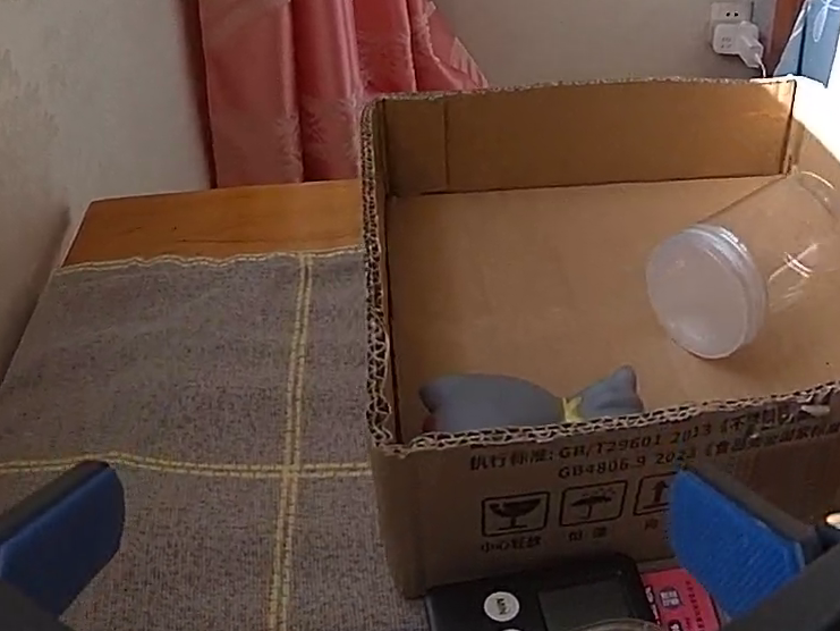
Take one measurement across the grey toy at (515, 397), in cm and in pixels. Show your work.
Physical size: about 7.2 cm
Edge pixels: (425, 406), (636, 386)
Apparent size = sqrt((636 - 425)^2 + (406 - 386)^2) = 212 px
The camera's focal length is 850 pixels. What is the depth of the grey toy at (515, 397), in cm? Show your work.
Distance = focal length * physical size / apparent size = 850 * 7.2 / 212 = 28.9 cm
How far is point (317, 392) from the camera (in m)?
0.36
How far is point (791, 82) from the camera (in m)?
0.44
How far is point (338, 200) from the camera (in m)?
0.49
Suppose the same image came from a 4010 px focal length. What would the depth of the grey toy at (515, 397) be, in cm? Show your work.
Distance = focal length * physical size / apparent size = 4010 * 7.2 / 212 = 136.2 cm
